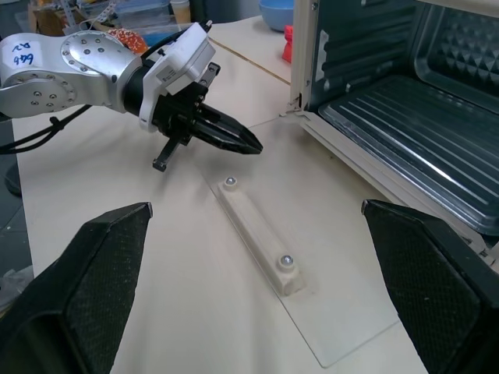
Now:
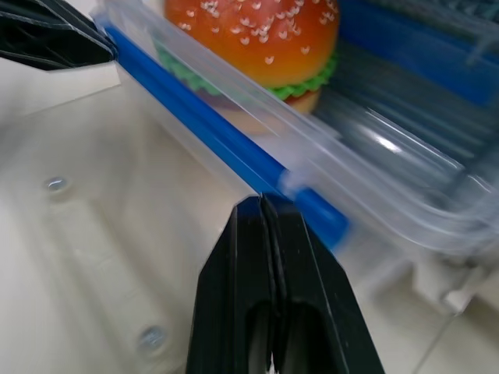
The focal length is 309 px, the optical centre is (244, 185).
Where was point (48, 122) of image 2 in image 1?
hidden
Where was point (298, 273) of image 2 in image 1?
on the gripper
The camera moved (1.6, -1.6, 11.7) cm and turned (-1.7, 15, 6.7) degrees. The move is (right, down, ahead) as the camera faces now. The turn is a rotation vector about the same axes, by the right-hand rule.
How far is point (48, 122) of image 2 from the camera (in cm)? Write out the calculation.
Same point in image 1: hidden, so can't triangulate
Estimated depth ≈ 25.3 cm
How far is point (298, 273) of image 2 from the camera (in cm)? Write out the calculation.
Same point in image 1: it moves with the camera, so can't triangulate
Estimated depth ≈ 6.1 cm
